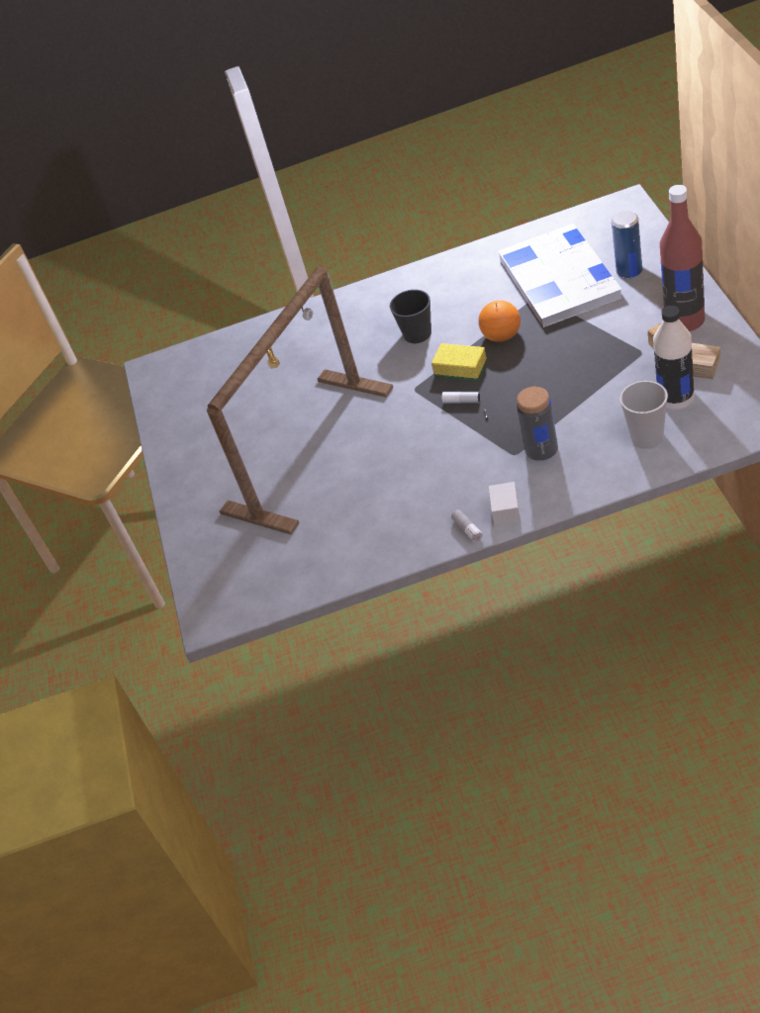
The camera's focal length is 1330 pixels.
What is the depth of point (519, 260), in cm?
275.7
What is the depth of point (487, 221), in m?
4.435
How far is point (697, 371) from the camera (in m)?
2.450
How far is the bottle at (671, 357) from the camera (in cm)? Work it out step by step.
True size ≈ 6.3 cm
Edge pixels: (655, 358), (691, 356)
Size in the image = √((691 − 655)² + (358 − 356)²) = 36 px
Depth = focal length × true size / size in the image = 1330 × 6.3 / 36 = 232.8 cm
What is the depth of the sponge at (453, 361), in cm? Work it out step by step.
True size ≈ 10.2 cm
Edge pixels: (433, 359), (485, 364)
Size in the image = √((485 − 433)² + (364 − 359)²) = 52 px
Depth = focal length × true size / size in the image = 1330 × 10.2 / 52 = 260.9 cm
